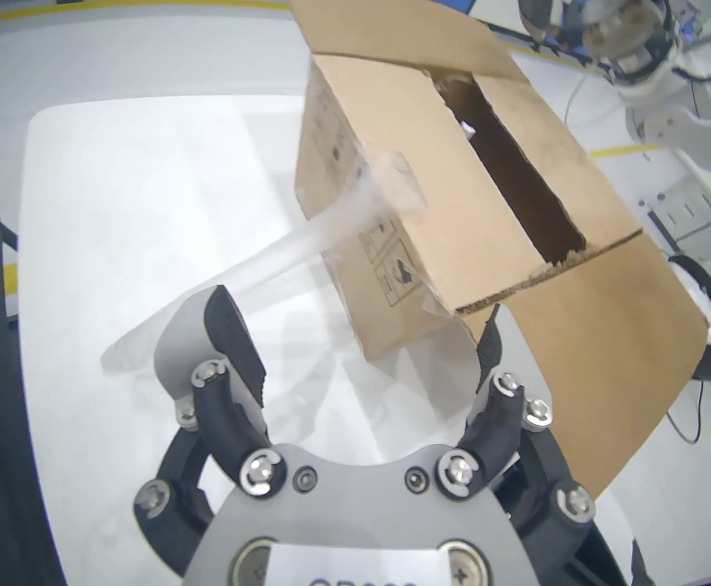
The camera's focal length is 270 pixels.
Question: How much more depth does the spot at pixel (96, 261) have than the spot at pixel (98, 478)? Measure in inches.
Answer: 2.2

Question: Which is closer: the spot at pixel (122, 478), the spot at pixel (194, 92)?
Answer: spot at pixel (122, 478)

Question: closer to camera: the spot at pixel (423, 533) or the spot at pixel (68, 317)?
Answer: spot at pixel (423, 533)

